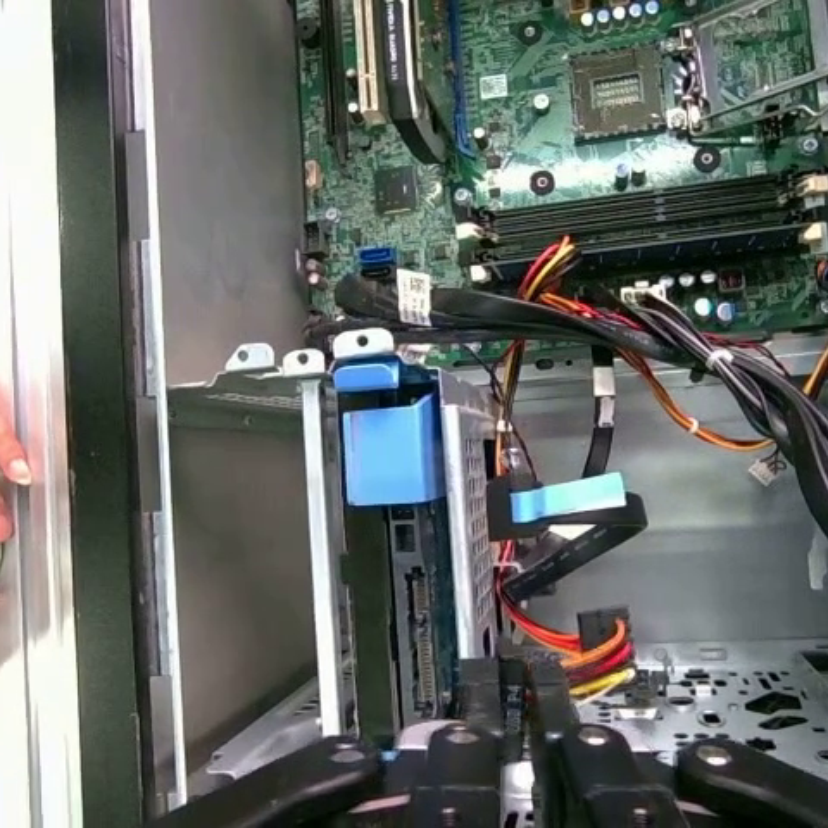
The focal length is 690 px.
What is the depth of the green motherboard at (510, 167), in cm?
32.0
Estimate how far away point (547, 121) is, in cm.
32.4
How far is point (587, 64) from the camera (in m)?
0.320
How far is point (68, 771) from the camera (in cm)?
38.2
